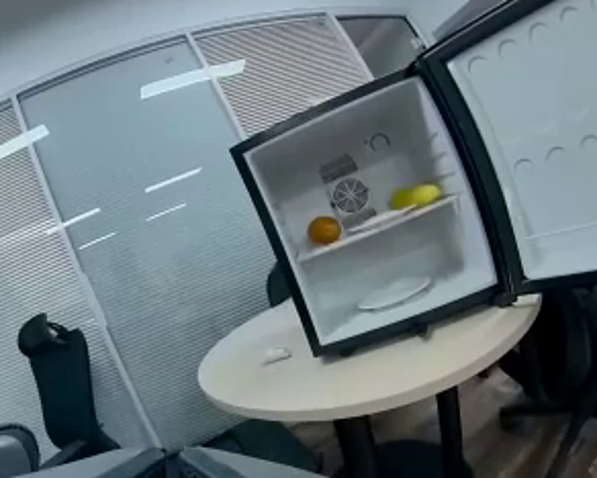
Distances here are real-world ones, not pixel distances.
distance the spot at pixel (76, 182) to the spot at pixel (287, 250): 1.3 m
real distance the spot at pixel (217, 166) to the spot at pixel (352, 436): 1.4 m
camera-to-spot at pixel (129, 131) distance: 1.5 m
3D distance between the spot at pixel (129, 131) and the spot at pixel (454, 244): 1.6 m
